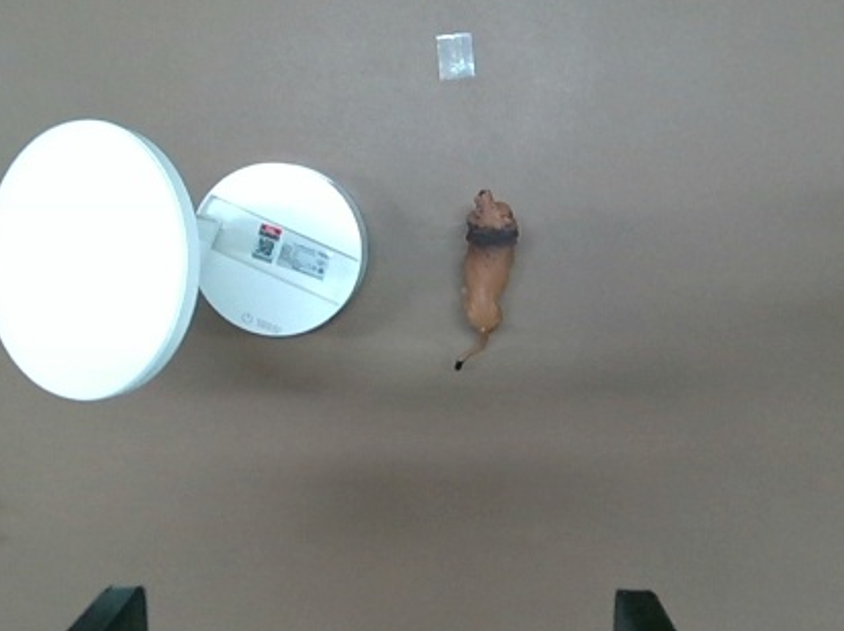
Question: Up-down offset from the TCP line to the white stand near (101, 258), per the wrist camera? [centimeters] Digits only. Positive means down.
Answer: -6.9

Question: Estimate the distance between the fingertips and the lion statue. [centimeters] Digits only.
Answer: 36.6

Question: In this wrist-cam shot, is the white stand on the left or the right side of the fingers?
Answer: left

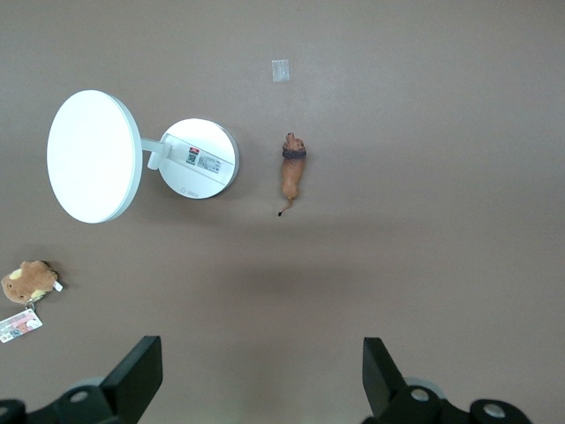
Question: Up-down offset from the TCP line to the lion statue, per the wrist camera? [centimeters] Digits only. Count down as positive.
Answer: -9.5

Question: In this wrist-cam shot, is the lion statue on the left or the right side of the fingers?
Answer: right

